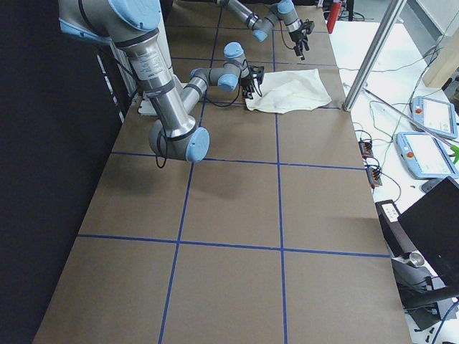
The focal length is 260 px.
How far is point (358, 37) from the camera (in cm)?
205.6
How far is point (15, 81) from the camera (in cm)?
73.6
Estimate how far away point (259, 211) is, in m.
1.090
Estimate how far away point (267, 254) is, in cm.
99.2
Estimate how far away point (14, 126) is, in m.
0.752
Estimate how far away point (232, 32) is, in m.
1.894
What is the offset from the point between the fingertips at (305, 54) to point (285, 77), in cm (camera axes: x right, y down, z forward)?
-11.0, 12.2, 3.7
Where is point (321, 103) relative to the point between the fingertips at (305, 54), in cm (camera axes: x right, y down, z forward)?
6.2, 30.7, -8.8
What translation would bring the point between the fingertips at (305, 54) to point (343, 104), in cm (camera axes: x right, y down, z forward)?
17.0, 31.7, -11.2
